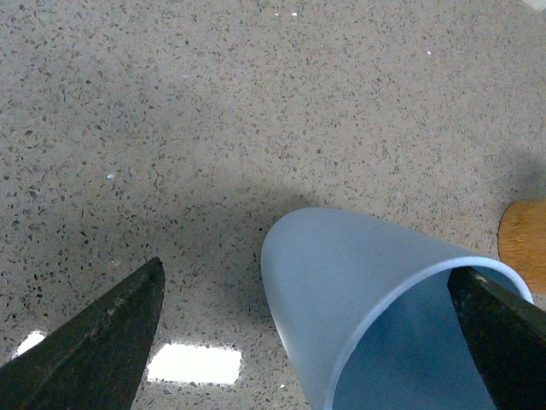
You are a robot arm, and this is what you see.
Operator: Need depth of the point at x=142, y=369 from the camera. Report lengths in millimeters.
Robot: 90 millimetres
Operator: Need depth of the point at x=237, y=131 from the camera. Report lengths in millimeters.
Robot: 201 millimetres
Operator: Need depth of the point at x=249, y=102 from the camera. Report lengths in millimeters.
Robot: 206 millimetres
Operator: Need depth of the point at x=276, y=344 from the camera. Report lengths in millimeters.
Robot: 195 millimetres
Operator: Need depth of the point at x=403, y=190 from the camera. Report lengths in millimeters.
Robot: 246 millimetres
